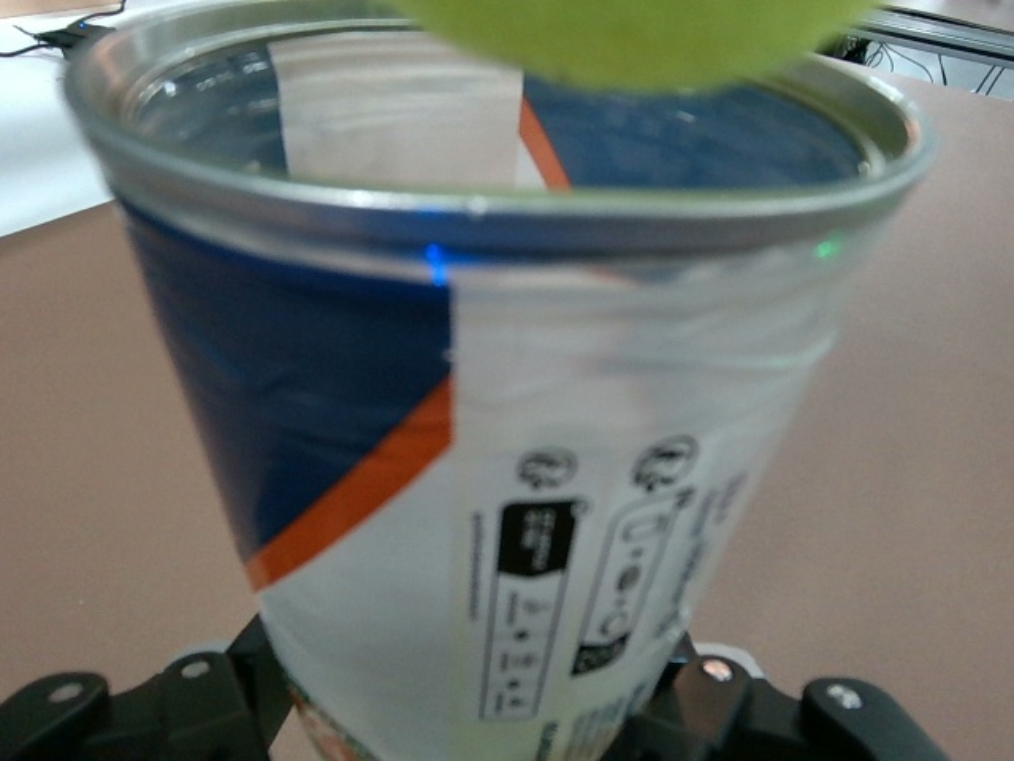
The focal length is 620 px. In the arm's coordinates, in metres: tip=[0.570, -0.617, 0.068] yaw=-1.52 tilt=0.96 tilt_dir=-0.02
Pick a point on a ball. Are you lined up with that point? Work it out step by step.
Ball: at (634, 40)
Where the gripper would land, going straight down: (464, 722)
Offset right in the image ≈ 0.021 m
Offset up in the image ≈ 0.036 m
Image right, in the arm's axes = (cos(yaw), sin(yaw)) = (cos(-1.52), sin(-1.52)) = (0.051, -0.999)
Image up, in the arm's axes = (-sin(yaw), cos(yaw)) = (0.999, 0.051)
Move = offset right × image right + offset up × image up = 0.021 × (0.051, -0.999) + 0.036 × (0.999, 0.051) = (0.037, -0.019) m
New position = tip + move = (0.570, -0.617) + (0.037, -0.019) = (0.607, -0.636) m
Distance to move = √(0.037² + (-0.019)²) = 0.042 m
Lined up (within 0.02 m)? 0.042 ≥ 0.02, so no
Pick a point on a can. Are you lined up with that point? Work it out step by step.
Can: at (523, 476)
Where the gripper would land, going straight down: (464, 722)
Offset right in the image ≈ 0.002 m
Offset up in the image ≈ -0.040 m (measured in the arm's xy plane; from this camera angle, the point appears above the landing spot)
Image right, in the arm's axes = (cos(yaw), sin(yaw)) = (cos(-1.52), sin(-1.52)) = (0.051, -0.999)
Image up, in the arm's axes = (-sin(yaw), cos(yaw)) = (0.999, 0.051)
Move = offset right × image right + offset up × image up = 0.002 × (0.051, -0.999) + (-0.040) × (0.999, 0.051) = (-0.040, -0.004) m
New position = tip + move = (0.570, -0.617) + (-0.040, -0.004) = (0.530, -0.621) m
Distance to move = √((-0.040)² + (-0.004)²) = 0.040 m
Lined up (within 0.02 m)? 0.040 ≥ 0.02, so no
